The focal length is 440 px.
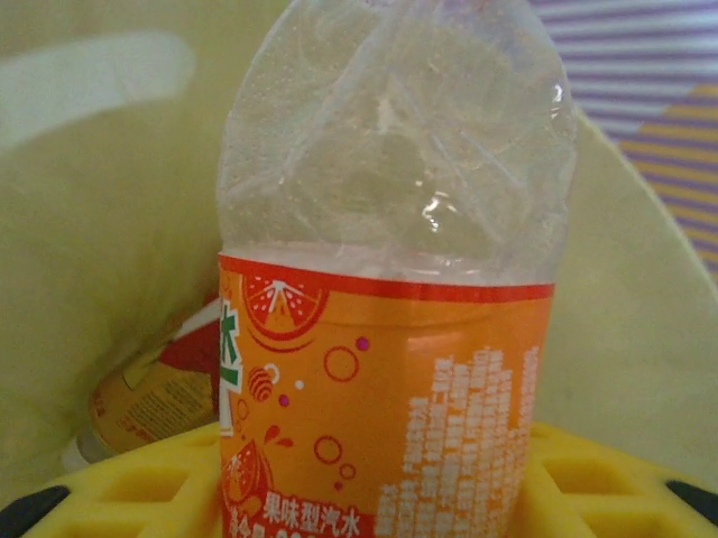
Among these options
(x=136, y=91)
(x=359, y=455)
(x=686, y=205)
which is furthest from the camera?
(x=686, y=205)

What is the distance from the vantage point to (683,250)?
0.14 metres

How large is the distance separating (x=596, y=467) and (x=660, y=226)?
106 millimetres

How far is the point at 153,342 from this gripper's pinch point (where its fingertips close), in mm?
226

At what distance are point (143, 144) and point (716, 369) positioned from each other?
21.1cm

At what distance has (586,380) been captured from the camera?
0.557 ft

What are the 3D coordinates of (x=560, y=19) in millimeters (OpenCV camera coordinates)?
(105, -127, 221)

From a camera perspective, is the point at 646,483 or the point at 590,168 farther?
the point at 590,168

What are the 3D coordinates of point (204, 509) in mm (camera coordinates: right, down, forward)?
(-20, 33, 60)

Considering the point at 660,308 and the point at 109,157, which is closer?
the point at 660,308

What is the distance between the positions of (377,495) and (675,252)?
0.14 metres

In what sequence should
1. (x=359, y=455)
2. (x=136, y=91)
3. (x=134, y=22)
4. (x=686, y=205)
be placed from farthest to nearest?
(x=686, y=205)
(x=136, y=91)
(x=134, y=22)
(x=359, y=455)

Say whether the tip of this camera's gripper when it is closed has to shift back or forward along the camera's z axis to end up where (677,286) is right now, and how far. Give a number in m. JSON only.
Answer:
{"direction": "forward", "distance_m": 0.047}

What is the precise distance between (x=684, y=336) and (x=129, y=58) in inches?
7.80

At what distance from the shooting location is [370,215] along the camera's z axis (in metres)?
0.07

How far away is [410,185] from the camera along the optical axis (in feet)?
0.21

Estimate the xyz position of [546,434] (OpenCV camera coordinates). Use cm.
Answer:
(3.4, 2.9, 7.7)

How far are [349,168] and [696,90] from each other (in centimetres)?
19.9

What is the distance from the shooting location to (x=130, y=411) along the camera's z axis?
26.7 centimetres

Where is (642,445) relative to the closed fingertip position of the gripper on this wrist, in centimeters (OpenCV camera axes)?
(9.7, 2.5, 5.7)

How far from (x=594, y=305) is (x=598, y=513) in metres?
0.12

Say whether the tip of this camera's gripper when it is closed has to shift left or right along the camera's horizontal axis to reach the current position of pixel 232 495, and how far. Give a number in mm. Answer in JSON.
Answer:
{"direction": "left", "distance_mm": 18}

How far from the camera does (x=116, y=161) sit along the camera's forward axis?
17.0cm

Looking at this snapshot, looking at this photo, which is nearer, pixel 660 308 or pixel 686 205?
pixel 660 308

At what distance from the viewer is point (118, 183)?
0.584 ft

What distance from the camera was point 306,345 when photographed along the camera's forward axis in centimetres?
5.5

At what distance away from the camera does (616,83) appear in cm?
21.0
